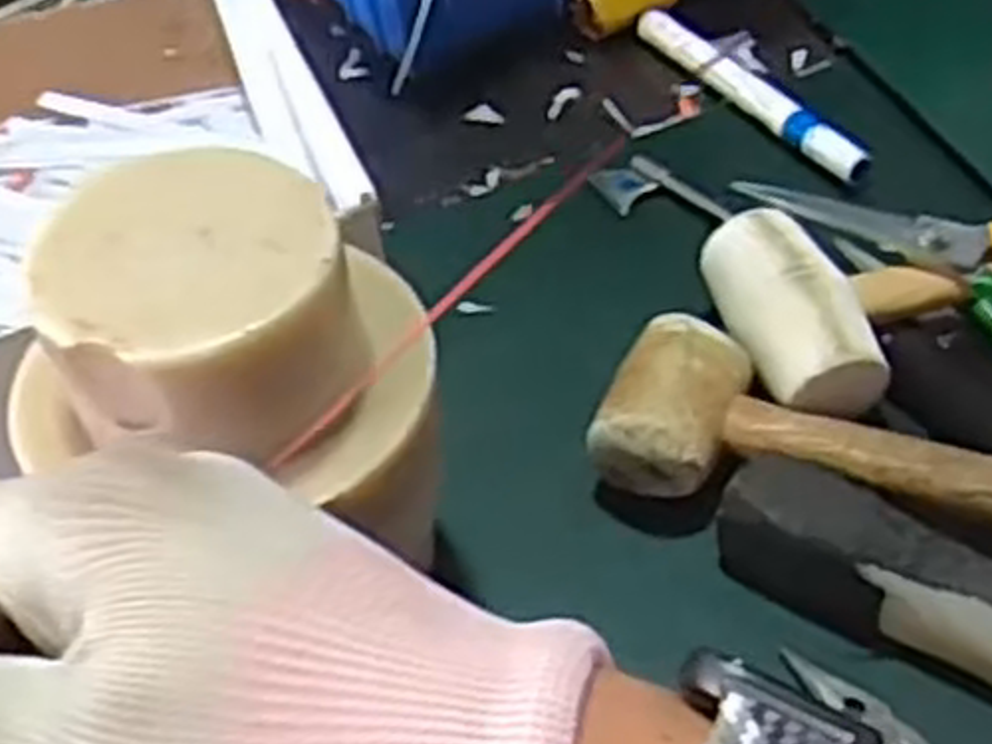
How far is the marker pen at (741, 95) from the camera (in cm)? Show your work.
Edge pixels: (641, 16), (864, 174)
True size across the line of sight: about 12.0 cm
Size in pixels = sqrt((864 - 641)^2 + (174 - 16)^2) = 273 px
Focal length: about 1430 px
Distance = focal length * true size / size in pixels = 1430 * 12.0 / 273 = 62.9 cm
